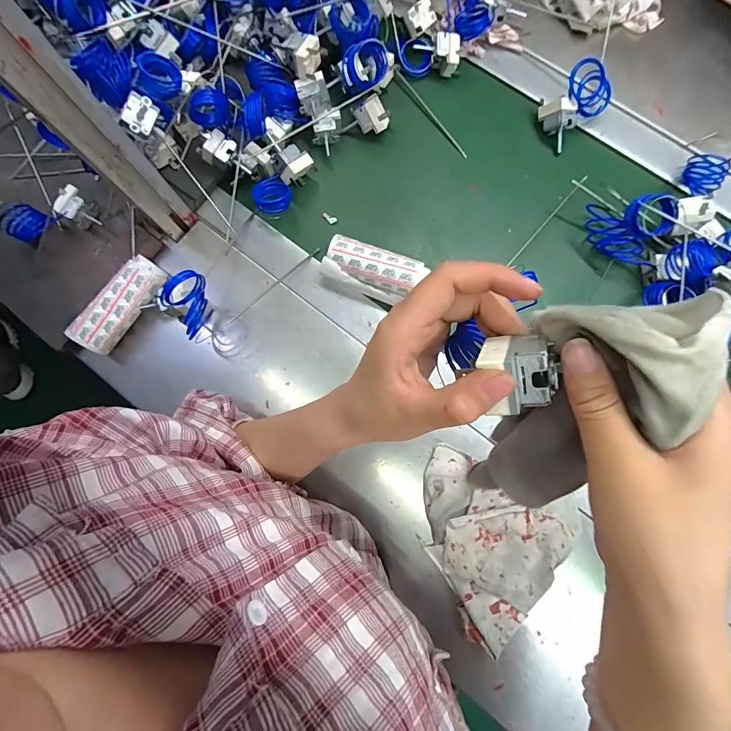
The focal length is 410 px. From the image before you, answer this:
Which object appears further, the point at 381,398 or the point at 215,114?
the point at 215,114

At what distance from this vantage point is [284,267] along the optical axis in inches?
19.07

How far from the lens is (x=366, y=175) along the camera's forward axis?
0.512 m

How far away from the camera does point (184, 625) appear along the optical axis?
0.180 meters

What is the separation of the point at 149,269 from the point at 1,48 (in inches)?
8.85

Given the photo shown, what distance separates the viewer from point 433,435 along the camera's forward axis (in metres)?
0.445

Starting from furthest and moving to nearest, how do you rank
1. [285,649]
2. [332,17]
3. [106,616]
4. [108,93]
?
1. [332,17]
2. [108,93]
3. [285,649]
4. [106,616]

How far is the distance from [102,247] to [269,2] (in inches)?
13.46

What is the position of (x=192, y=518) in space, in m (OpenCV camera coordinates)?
(-0.100, 0.089, 0.236)

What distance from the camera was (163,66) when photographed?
42.5cm

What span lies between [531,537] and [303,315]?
34.2cm

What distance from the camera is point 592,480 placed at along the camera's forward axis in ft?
0.565

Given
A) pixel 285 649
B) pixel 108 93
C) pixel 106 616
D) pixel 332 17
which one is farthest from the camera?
pixel 332 17

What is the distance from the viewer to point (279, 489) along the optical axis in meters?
0.315

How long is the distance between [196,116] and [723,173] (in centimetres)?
60.0

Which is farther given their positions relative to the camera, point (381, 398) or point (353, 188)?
point (353, 188)

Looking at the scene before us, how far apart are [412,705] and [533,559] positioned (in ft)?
0.823

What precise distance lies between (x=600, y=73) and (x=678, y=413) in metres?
0.505

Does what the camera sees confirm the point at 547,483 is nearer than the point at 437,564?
Yes

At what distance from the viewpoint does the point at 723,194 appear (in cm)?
48.1

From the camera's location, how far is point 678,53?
1.706 feet

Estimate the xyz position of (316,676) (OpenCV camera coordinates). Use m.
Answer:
(-0.024, 0.150, 0.196)

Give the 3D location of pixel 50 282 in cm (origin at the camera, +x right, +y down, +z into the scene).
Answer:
(-37.3, -9.8, 48.1)
